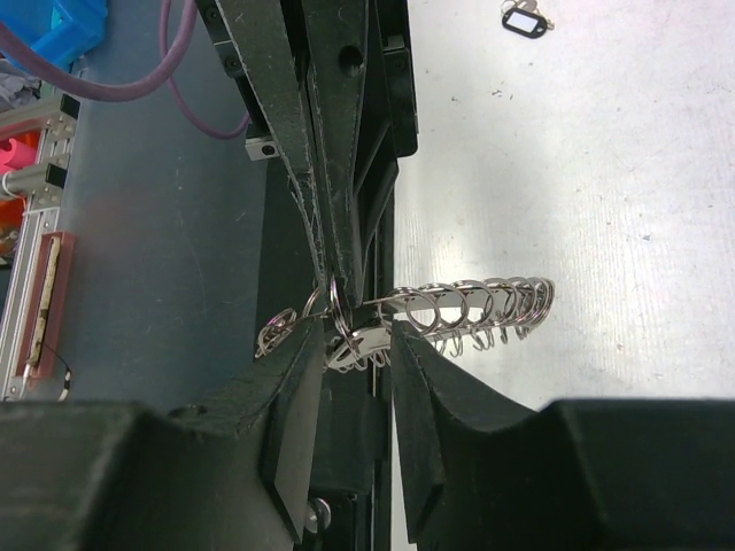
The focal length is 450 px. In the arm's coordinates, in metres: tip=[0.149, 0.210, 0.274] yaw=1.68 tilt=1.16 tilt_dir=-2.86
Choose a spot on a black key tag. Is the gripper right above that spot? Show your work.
Black key tag: pixel (521, 22)
Where the gripper would land: (378, 338)
Error right in the image ≈ 0.068 m
Error up in the image ≈ 0.348 m
Image right, in the arm's axes = (cos(yaw), sin(yaw)) = (cos(1.68), sin(1.68)) = (-0.109, 0.994)
Image up, in the arm's axes = (-sin(yaw), cos(yaw)) = (-0.994, -0.109)
Move = error right * image right + error up * image up = 0.068 * (-0.109, 0.994) + 0.348 * (-0.994, -0.109) = (-0.353, 0.030) m
Target = tip + move = (0.149, 0.210) + (-0.353, 0.030) = (-0.204, 0.240) m
Length of the move = sqrt((-0.353)^2 + 0.030^2) = 0.354 m
Lined up (within 0.02 m)? 0.354 >= 0.02, so no
